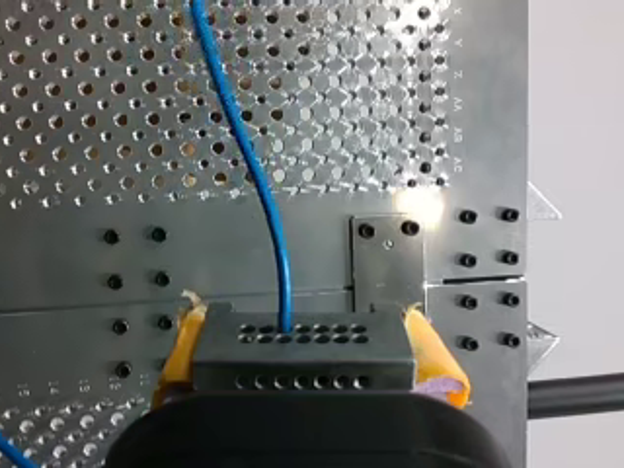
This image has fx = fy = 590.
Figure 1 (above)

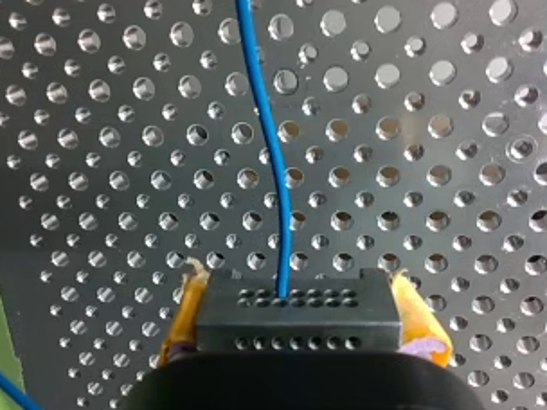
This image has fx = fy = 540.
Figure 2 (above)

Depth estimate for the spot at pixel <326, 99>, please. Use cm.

21.6 centimeters

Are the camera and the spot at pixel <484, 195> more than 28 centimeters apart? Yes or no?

No

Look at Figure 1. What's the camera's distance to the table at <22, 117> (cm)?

36.8 centimeters

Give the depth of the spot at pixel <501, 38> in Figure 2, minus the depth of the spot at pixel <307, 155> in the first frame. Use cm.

-19.7 centimeters

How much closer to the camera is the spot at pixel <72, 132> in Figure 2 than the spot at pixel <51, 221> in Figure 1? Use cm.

13.2 centimeters

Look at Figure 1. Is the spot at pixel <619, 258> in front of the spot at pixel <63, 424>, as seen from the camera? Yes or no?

No

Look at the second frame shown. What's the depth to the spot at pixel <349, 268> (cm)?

24.4 centimeters

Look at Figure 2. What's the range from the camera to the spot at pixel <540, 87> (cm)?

19.9 centimeters

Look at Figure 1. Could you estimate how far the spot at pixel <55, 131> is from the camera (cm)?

37.1 centimeters

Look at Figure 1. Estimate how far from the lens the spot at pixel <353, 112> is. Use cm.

39.4 centimeters

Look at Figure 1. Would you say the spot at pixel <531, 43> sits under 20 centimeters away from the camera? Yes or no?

No

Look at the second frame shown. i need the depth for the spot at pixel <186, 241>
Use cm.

25.4 centimeters

